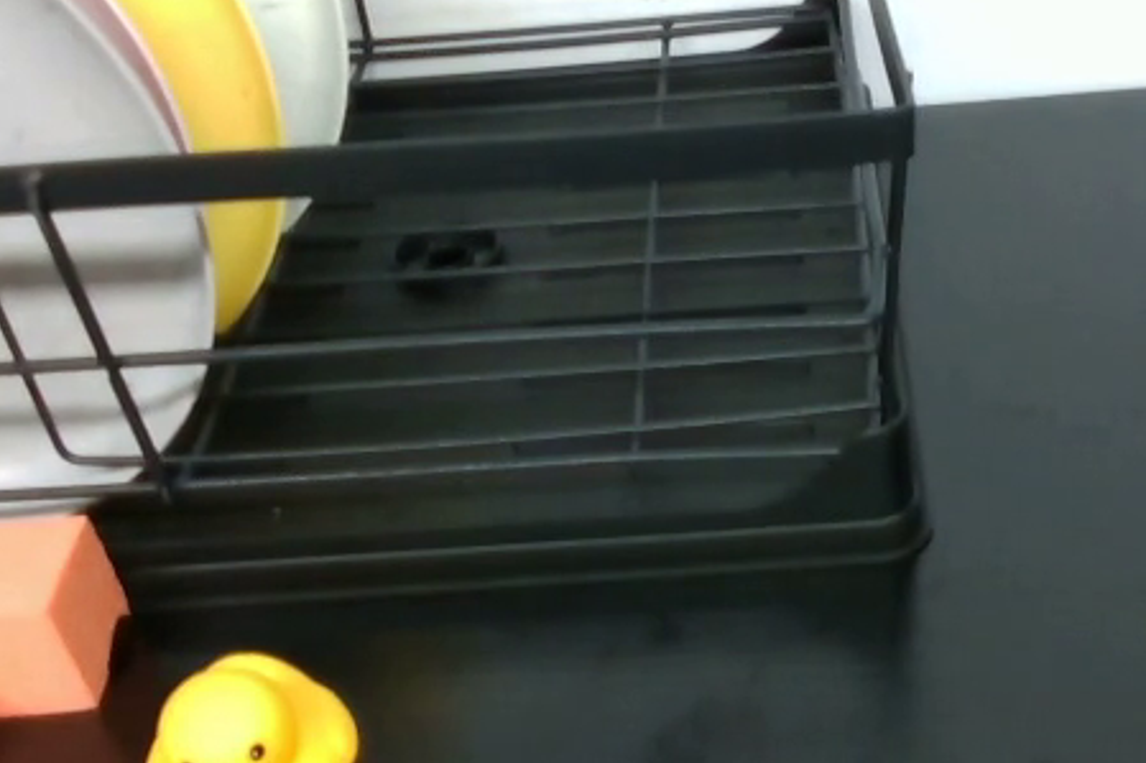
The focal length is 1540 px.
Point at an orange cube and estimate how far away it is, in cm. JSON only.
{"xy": [37, 595], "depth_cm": 38.6}
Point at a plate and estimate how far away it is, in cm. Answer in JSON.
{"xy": [31, 16], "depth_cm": 40.2}
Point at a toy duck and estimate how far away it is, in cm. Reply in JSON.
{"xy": [251, 756], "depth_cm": 35.2}
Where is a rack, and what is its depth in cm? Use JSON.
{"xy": [570, 333], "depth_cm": 47.2}
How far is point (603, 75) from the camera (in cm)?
65.4
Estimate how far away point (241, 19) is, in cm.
42.0
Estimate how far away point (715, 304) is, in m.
0.526
